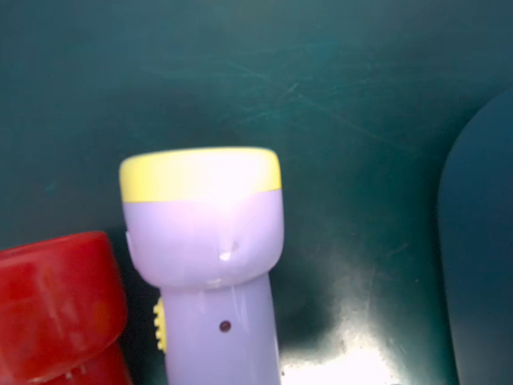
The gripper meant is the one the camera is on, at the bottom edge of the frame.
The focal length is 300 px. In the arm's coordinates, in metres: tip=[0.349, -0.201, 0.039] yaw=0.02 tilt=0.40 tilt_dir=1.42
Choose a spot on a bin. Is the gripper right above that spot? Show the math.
Bin: at (509, 257)
Where the gripper would land: (281, 381)
Offset right in the picture ≈ 0.053 m
Offset up in the picture ≈ 0.042 m
Picture right, in the arm's axes = (cos(yaw), sin(yaw)) = (cos(0.02), sin(0.02)) = (1.000, 0.020)
Picture up, in the arm's axes = (-sin(yaw), cos(yaw)) = (-0.020, 1.000)
Move = offset right · picture right + offset up · picture up = 0.053 · (1.000, 0.020) + 0.042 · (-0.020, 1.000) = (0.052, 0.043) m
New position = tip + move = (0.349, -0.201) + (0.052, 0.043) = (0.401, -0.158) m
Length of the move = √(0.052² + 0.043²) = 0.067 m
Lined up (within 0.02 m)? 0.067 ≥ 0.02, so no
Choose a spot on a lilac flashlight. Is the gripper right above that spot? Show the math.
Lilac flashlight: at (209, 230)
Where the gripper would land: (281, 381)
Offset right in the picture ≈ -0.019 m
Offset up in the picture ≈ 0.047 m
Picture right, in the arm's axes = (cos(yaw), sin(yaw)) = (cos(0.02), sin(0.02)) = (1.000, 0.020)
Picture up, in the arm's axes = (-sin(yaw), cos(yaw)) = (-0.020, 1.000)
Move = offset right · picture right + offset up · picture up = -0.019 · (1.000, 0.020) + 0.047 · (-0.020, 1.000) = (-0.020, 0.047) m
New position = tip + move = (0.349, -0.201) + (-0.020, 0.047) = (0.329, -0.154) m
Length of the move = √((-0.020)² + 0.047²) = 0.051 m
Lined up (within 0.02 m)? 0.051 ≥ 0.02, so no
